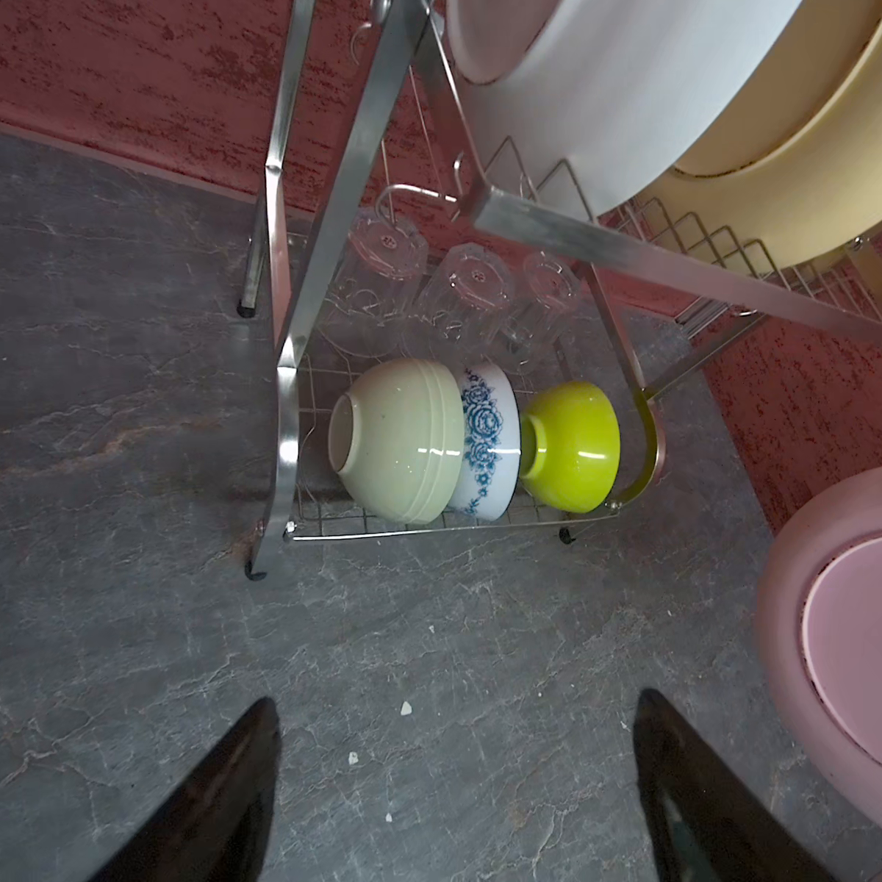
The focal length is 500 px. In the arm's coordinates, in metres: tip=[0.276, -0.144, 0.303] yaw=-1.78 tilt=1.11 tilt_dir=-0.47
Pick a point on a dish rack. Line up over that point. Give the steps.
Dish rack: pixel (769, 292)
Going straight down, the gripper lands at: (234, 770)
Error right in the image: about 0.118 m
Error up in the image: about 0.138 m
Image right, in the arm's axes = (cos(yaw), sin(yaw)) = (cos(-1.78), sin(-1.78)) = (-0.208, -0.978)
Image up, in the arm's axes = (-sin(yaw), cos(yaw)) = (0.978, -0.208)
Move = error right * image right + error up * image up = 0.118 * (-0.208, -0.978) + 0.138 * (0.978, -0.208) = (0.110, -0.144) m
Goal = tip + move = (0.276, -0.144) + (0.110, -0.144) = (0.386, -0.288) m
Distance to move = sqrt(0.110^2 + (-0.144)^2) = 0.181 m
Lined up before the move (within 0.02 m)? 0.181 >= 0.02, so no
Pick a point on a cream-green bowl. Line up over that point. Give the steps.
Cream-green bowl: pixel (397, 420)
Going straight down, the gripper lands at: (234, 770)
Error right in the image: about 0.039 m
Error up in the image: about 0.173 m
Image right, in the arm's axes = (cos(yaw), sin(yaw)) = (cos(-1.78), sin(-1.78)) = (-0.208, -0.978)
Image up, in the arm's axes = (-sin(yaw), cos(yaw)) = (0.978, -0.208)
Move = error right * image right + error up * image up = 0.039 * (-0.208, -0.978) + 0.173 * (0.978, -0.208) = (0.161, -0.074) m
Goal = tip + move = (0.276, -0.144) + (0.161, -0.074) = (0.437, -0.218) m
Distance to move = sqrt(0.161^2 + (-0.074)^2) = 0.177 m
Lined up before the move (within 0.02 m)? 0.177 >= 0.02, so no
